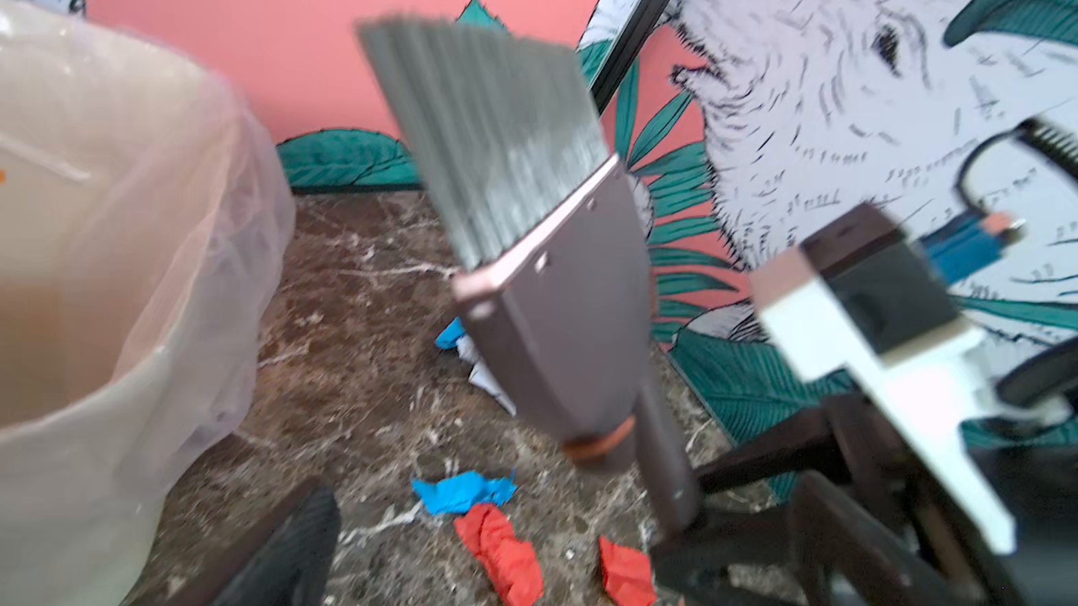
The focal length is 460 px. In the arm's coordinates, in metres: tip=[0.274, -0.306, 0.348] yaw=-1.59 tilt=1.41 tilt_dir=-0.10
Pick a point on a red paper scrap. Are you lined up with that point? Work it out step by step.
Red paper scrap: pixel (487, 534)
Spot straight below the gripper: below the picture
Gap right in the picture ≈ 0.109 m
Gap up in the picture ≈ 0.133 m
Picture right, in the arm's axes = (cos(yaw), sin(yaw)) = (cos(-1.59), sin(-1.59)) = (-0.019, -1.000)
Picture up, in the arm's axes = (-sin(yaw), cos(yaw)) = (1.000, -0.019)
Move = gap right × picture right + gap up × picture up = 0.109 × (-0.019, -1.000) + 0.133 × (1.000, -0.019) = (0.131, -0.112) m
New position = tip + move = (0.274, -0.306) + (0.131, -0.112) = (0.405, -0.418) m
Length of the move = √(0.131² + (-0.112)²) = 0.172 m
Lined up (within 0.02 m)? 0.172 ≥ 0.02, so no
